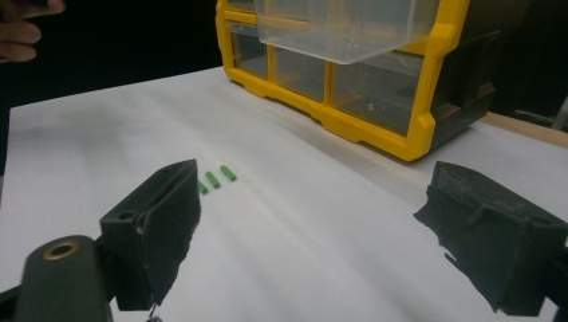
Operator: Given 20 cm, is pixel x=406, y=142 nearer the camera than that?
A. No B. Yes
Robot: A. No
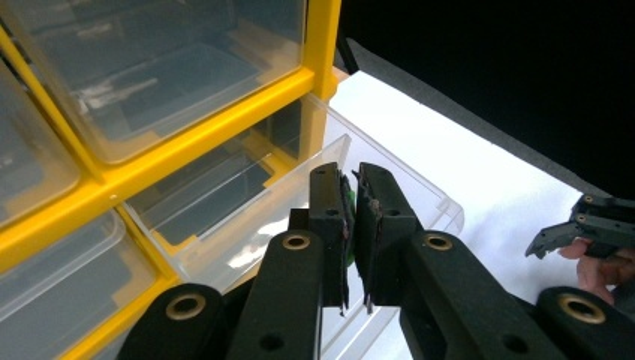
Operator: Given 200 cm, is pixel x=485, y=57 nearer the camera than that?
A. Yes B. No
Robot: A. Yes
